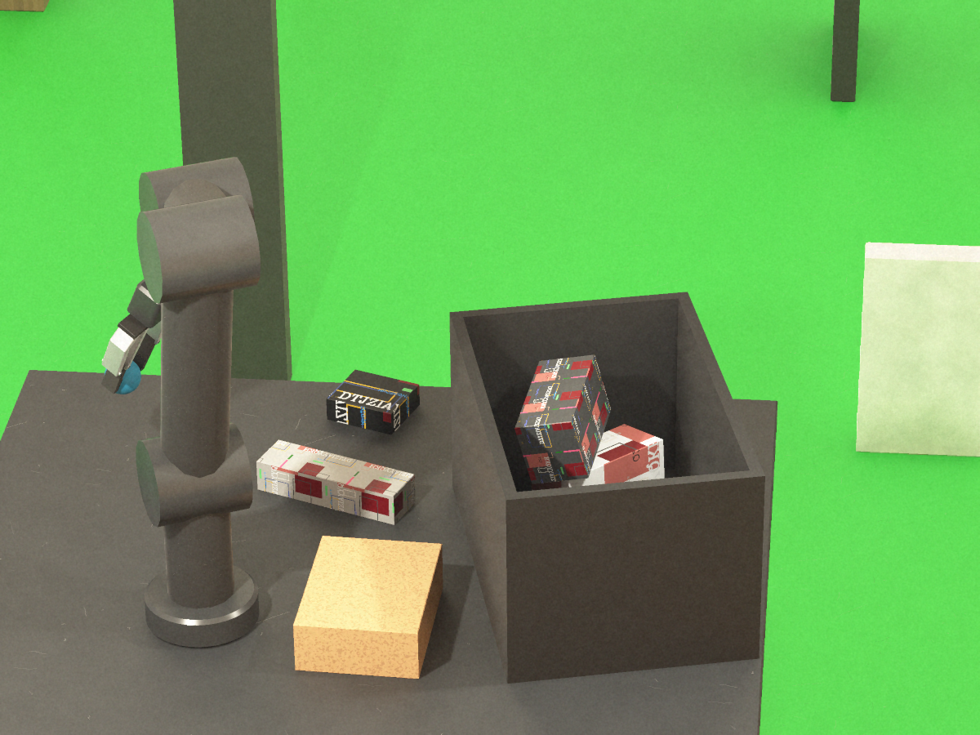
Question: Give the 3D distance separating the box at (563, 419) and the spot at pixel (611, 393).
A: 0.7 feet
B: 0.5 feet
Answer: A: 0.7 feet

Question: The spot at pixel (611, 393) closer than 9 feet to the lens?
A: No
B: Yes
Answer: A: No

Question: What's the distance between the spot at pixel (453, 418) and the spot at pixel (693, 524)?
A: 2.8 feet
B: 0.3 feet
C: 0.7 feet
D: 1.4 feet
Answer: D: 1.4 feet

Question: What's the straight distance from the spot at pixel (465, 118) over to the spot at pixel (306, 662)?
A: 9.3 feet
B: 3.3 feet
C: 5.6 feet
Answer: A: 9.3 feet

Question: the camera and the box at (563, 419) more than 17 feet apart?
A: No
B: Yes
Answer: A: No

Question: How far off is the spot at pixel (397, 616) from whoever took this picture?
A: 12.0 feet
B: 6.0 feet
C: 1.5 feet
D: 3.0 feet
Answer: A: 12.0 feet

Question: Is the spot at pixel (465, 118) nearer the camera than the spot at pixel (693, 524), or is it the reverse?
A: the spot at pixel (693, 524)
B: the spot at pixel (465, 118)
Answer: A: the spot at pixel (693, 524)

